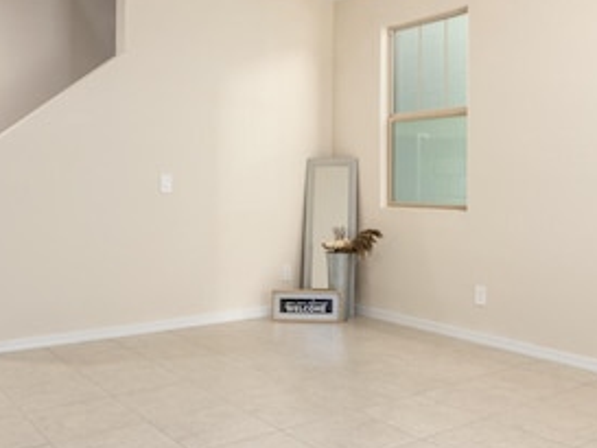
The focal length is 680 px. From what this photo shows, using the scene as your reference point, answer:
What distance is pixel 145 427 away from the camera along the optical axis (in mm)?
2976

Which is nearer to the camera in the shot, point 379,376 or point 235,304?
point 379,376

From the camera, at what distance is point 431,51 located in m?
4.80

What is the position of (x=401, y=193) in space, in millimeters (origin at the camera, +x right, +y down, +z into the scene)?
(764, -238, 5082)

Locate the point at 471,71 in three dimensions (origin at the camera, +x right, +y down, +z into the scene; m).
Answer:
(1.13, -1.00, 4.40)

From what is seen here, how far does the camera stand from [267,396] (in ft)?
11.1

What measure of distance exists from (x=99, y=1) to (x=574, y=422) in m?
4.43

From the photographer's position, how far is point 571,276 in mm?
3900

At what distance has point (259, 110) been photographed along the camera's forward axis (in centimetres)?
514

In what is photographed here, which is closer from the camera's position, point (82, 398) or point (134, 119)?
point (82, 398)

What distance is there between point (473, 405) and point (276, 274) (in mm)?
2325

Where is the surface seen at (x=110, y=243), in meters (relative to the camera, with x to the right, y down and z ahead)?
(-1.24, 0.12, 4.53)

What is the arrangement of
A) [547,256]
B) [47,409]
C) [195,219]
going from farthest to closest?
[195,219]
[547,256]
[47,409]

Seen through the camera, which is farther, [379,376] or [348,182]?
[348,182]

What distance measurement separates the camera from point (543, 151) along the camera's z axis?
4.00 metres

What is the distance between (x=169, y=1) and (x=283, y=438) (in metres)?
3.11

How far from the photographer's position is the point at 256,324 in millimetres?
4977

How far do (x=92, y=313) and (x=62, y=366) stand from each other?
636mm

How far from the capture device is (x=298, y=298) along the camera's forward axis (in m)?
5.10

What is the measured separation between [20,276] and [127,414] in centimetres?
154

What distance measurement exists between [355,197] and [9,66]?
9.12ft

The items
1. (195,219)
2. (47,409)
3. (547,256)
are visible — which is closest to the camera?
(47,409)

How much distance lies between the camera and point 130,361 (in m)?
4.00
